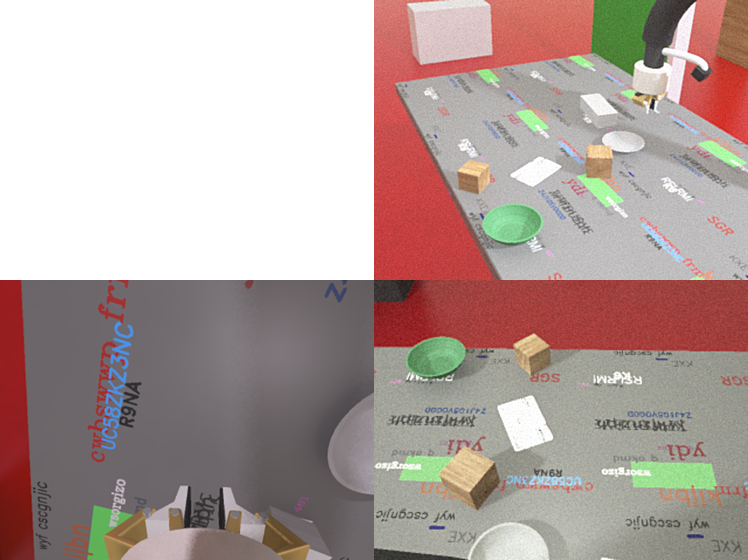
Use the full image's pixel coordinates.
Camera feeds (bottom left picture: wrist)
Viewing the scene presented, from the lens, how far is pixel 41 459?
183 mm

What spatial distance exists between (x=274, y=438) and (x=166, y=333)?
4.05 inches

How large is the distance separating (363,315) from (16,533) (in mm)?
1615

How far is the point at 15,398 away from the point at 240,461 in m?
0.989

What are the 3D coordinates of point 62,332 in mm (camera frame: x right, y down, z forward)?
(-77, -54, 141)

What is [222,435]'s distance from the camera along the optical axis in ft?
0.529

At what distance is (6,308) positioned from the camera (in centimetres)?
73.8

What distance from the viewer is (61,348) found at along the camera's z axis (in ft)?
0.477

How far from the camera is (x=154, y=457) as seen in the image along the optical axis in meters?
0.173

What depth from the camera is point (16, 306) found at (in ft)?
2.406

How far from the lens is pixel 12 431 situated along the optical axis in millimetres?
928

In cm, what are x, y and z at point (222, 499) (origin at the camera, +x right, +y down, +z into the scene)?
(2.1, 4.7, 12.7)

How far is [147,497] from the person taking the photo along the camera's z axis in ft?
0.626

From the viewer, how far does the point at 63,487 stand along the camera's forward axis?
194 millimetres

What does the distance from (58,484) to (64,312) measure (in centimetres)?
13.7

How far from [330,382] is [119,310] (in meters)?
0.138

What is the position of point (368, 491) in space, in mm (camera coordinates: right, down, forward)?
(132, 52, 152)

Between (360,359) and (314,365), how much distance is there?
0.027 m
